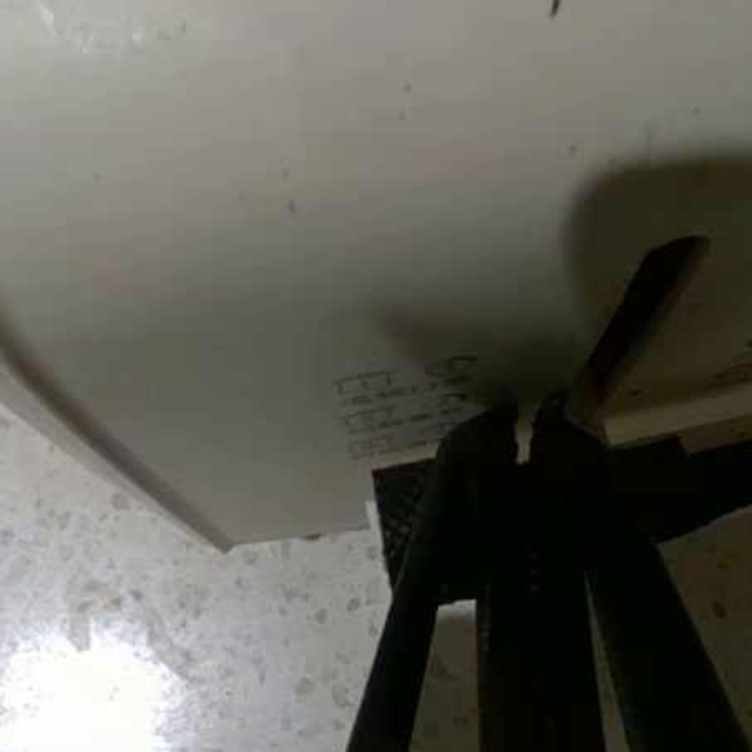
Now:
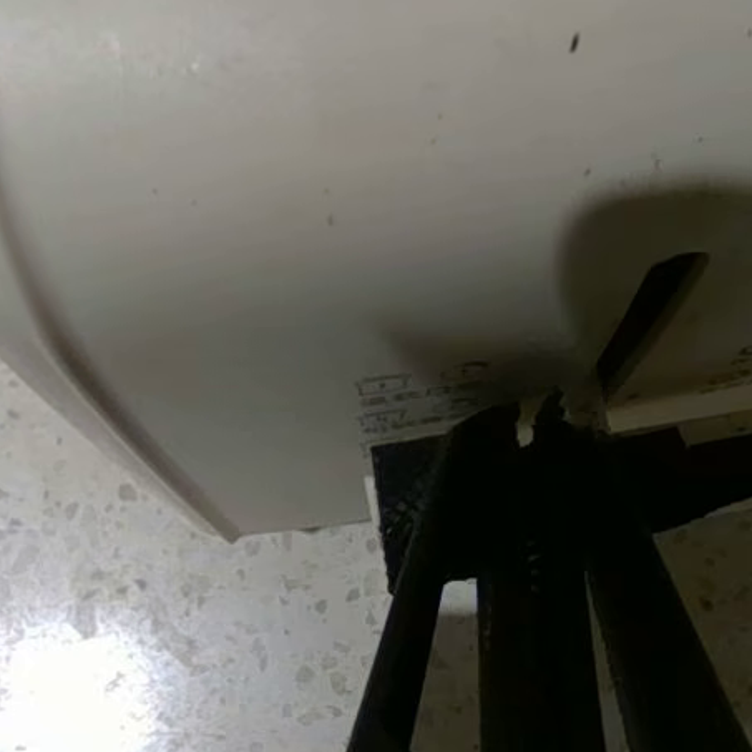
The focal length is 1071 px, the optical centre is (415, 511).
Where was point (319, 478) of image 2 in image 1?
[309, 484]
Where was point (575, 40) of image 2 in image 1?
[555, 2]
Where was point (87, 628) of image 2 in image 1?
[81, 641]
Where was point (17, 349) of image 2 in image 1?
out of view
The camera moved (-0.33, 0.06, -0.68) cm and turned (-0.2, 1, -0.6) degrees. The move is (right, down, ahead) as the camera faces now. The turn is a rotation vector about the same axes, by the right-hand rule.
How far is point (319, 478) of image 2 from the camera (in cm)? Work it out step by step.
Match in image 1: (309, 484)
Lens distortion: small
With the camera's turn undone = (309, 484) rotated by (0.2, -1, 0.6) degrees = (290, 479)
Shift in x = 290 - 319 = -29 px
Pixels from centre = 290 - 415 = -125 px
Depth = (focal length * move right - pixels from centre * move ahead) / shift = (1071 * (-0.33) - (-125) * (-0.68)) / (-29) = (-353.43 - 85) / (-29) = -438.43 / (-29) = 15.1 cm
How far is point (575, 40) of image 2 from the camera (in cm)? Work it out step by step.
Match in image 1: (555, 2)
Lens distortion: small
With the camera's turn undone = (555, 2) rotated by (0.2, -1, 0.6) degrees = (542, 0)
Shift in y = 0 - 40 = -40 px
Pixels from centre = 0 - 511 = -511 px
Depth = (focal length * move down - pixels from centre * move ahead) / shift = (1071 * 0.06 - (-511) * (-0.68)) / (-40) = (64.26 - 347.48) / (-40) = -283.22 / (-40) = 7.1 cm
